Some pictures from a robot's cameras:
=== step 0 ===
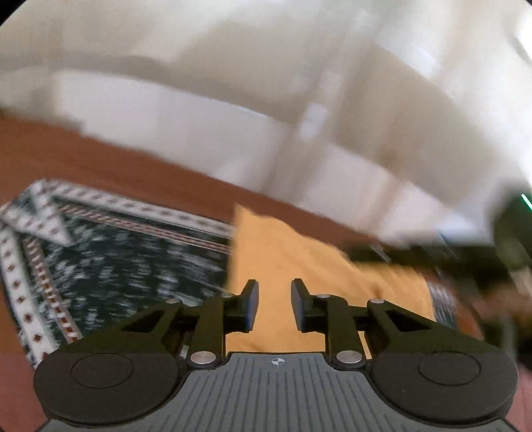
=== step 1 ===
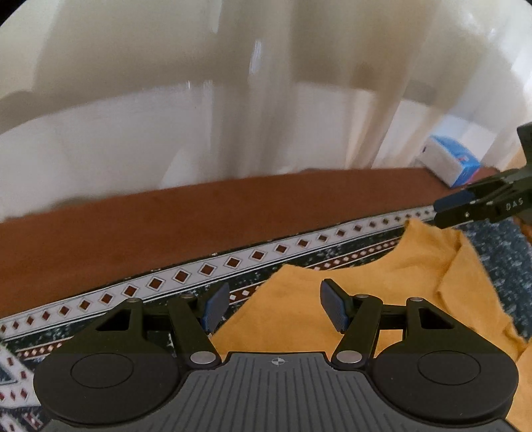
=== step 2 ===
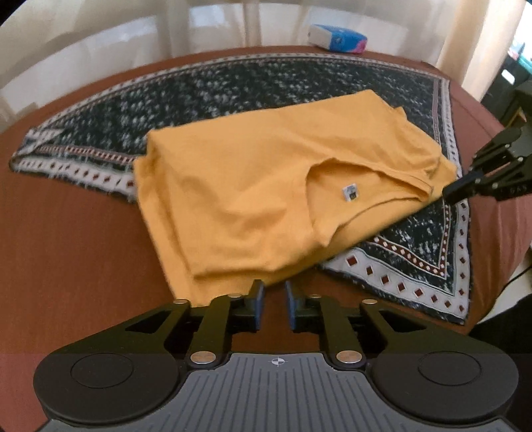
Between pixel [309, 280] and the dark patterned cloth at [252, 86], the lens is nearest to pixel [309, 280].
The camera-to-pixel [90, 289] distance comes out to 17 cm.
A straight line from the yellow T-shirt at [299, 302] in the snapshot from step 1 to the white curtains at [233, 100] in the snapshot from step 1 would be 18 cm long.
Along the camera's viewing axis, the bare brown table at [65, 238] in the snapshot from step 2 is 19 cm out.
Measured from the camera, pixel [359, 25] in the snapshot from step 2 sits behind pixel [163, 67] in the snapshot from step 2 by 7 cm.
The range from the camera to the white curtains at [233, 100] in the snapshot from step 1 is 21 cm.
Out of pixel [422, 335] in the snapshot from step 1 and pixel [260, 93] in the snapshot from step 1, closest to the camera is pixel [422, 335] in the snapshot from step 1.
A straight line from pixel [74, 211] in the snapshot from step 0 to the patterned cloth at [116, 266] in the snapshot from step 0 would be 8 cm long.
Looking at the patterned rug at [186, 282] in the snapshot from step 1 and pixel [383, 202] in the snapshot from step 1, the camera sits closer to the patterned rug at [186, 282] in the snapshot from step 1.
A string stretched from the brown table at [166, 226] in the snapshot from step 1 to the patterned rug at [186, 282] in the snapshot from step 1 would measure 7 cm.
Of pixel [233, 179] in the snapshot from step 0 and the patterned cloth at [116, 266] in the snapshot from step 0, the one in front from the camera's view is the patterned cloth at [116, 266] in the snapshot from step 0.
